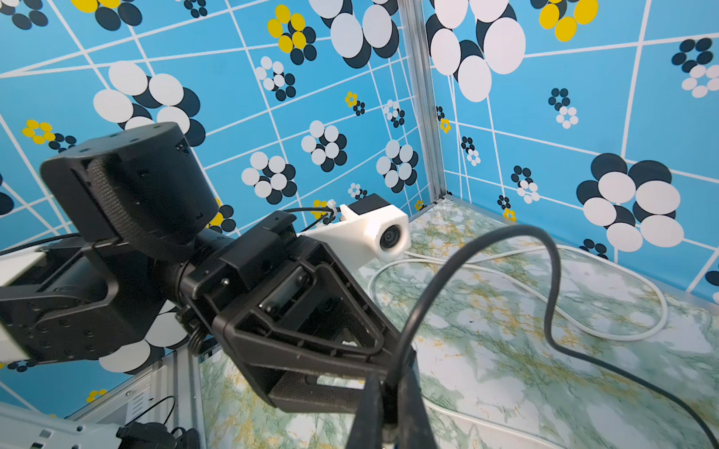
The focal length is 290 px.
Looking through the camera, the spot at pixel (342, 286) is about 15 centimetres away.
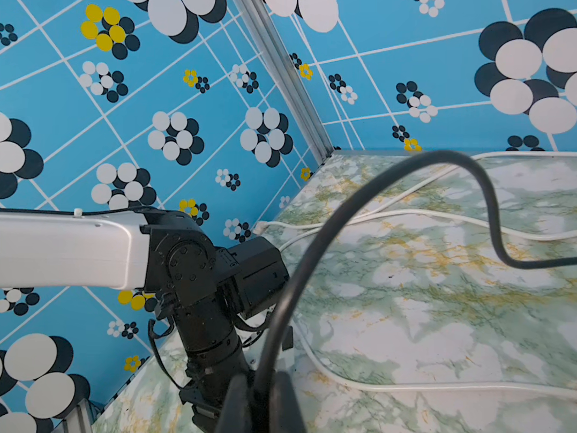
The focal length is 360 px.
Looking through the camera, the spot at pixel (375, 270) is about 55 centimetres away.
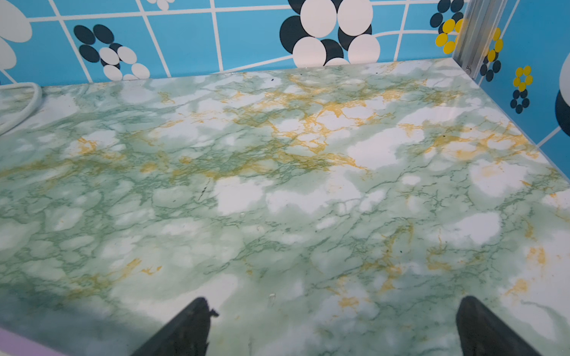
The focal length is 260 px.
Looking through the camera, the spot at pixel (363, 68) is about 35 centimetres away.
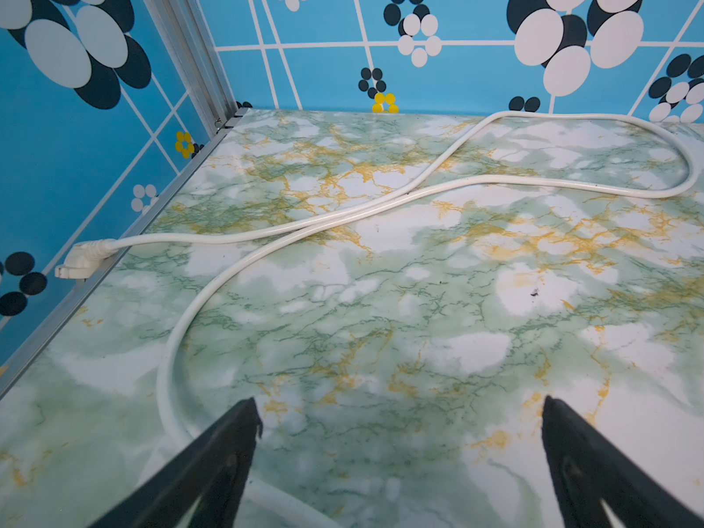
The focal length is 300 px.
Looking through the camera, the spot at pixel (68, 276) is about 28 centimetres away.
